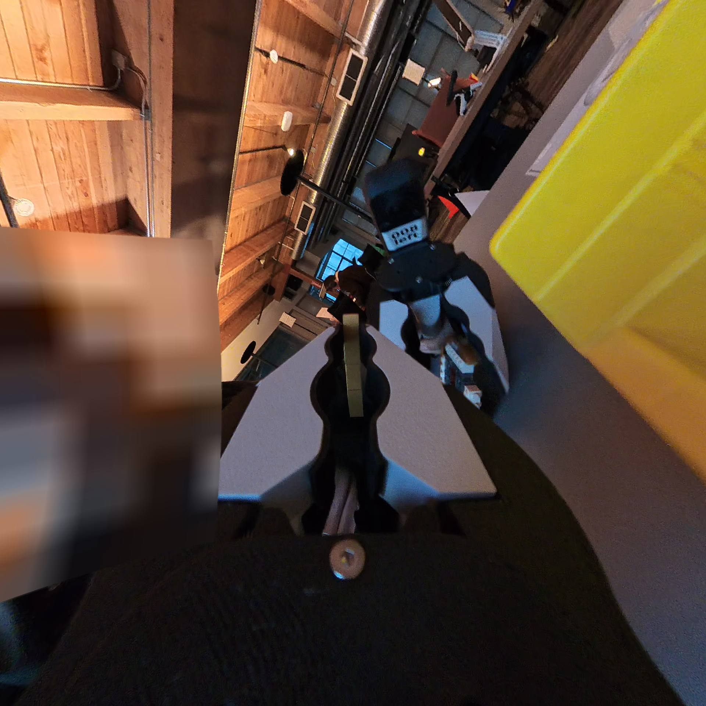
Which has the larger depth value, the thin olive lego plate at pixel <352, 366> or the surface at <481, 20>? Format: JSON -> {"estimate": "surface at <481, 20>"}
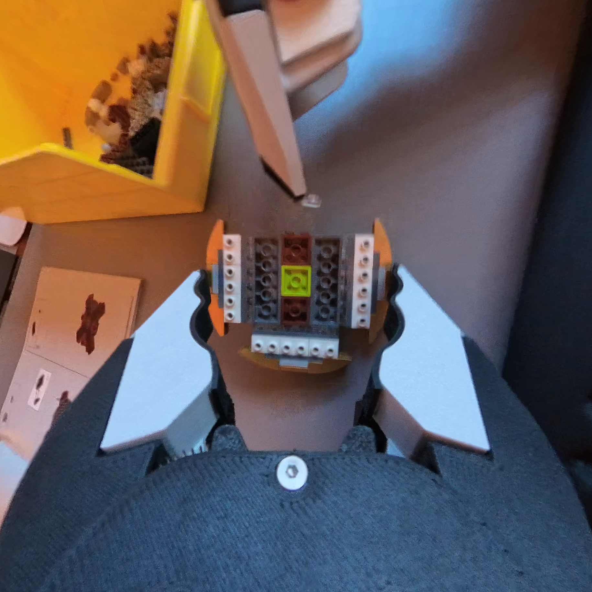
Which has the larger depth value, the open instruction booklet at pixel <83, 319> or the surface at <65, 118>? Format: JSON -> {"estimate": "surface at <65, 118>"}
